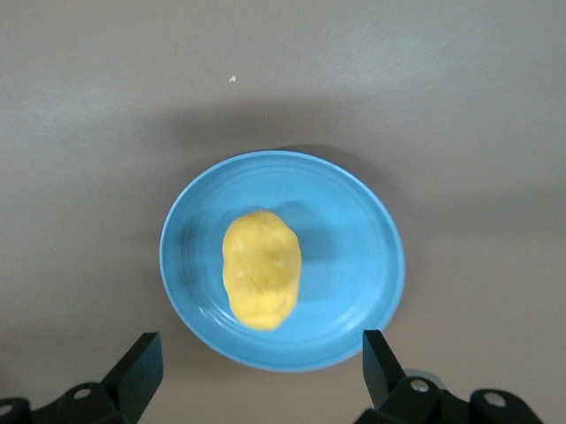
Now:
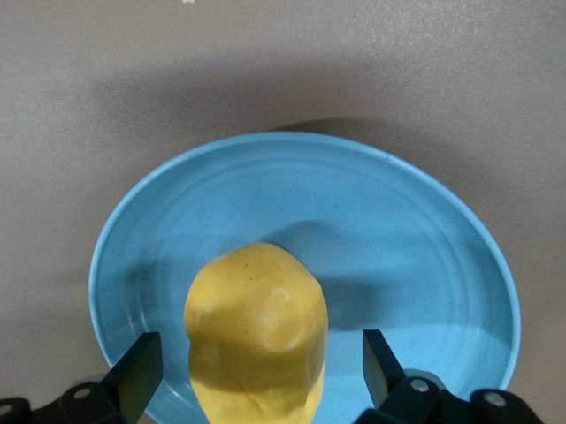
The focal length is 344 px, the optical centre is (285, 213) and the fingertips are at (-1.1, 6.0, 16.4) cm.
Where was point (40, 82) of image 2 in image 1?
[135, 115]
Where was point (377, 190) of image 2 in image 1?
[329, 184]
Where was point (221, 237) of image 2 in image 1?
[239, 210]
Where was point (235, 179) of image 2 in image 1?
[251, 176]
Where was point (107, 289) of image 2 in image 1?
[170, 239]
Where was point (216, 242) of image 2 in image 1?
[236, 213]
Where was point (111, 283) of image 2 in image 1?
[172, 236]
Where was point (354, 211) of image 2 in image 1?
[317, 195]
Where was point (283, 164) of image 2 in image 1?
[278, 168]
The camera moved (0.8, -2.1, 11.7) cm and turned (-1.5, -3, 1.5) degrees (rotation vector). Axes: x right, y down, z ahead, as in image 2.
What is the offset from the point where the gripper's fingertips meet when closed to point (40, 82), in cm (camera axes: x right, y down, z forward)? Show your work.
Match in image 1: (135, 115)
Lens distortion: small
With the camera's turn undone = (135, 115) rotated by (1.5, 3, -1.5) degrees = (152, 111)
Parallax in x = 152 - 40 = 112 px
Pixels from centre = 152 - 285 = -133 px
Depth = (focal length · move right - pixels from centre · move ahead) / parallax = (344 · 0.8 - (-133) · 11.7) / 112 = (275.2 - (-1556.1)) / 112 = 1831.3 / 112 = 16.4 cm
Right of the camera ≈ -11.9 cm
Down from the camera ≈ -6.3 cm
From the fingertips = (right, down, depth) - fingertips = (-11.9, -6.3, 16.4) - (-1.1, 6.0, 16.4) = (-10.8, -12.3, 0.0) cm
Is that point where the fingertips would close? no
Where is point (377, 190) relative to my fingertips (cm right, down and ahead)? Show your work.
Match in image 1: (329, 184)
Lens distortion: small
With the camera's turn undone = (329, 184) rotated by (1.5, 3, -1.5) degrees = (347, 173)
Parallax in x = 347 - 377 = -30 px
Pixels from centre = 347 - 285 = 62 px
Depth = (focal length · move right - pixels from centre · move ahead) / parallax = (344 · 0.8 - 62 · 11.7) / (-30) = (275.2 - 725.4) / (-30) = -450.2 / (-30) = 15.0 cm
Right of the camera = (x - centre x) · depth / focal length = (377 - 285) · 15.0 / 344 = 4.0 cm
Down from the camera = (y - centre y) · depth / focal length = (190 - 213) · 15.0 / 344 = -1.0 cm
From the fingertips = (right, down, depth) - fingertips = (4.0, -1.0, 15.0) - (-1.1, 6.0, 16.4) = (5.1, -7.0, -1.4) cm
Is that point where the fingertips would close? no
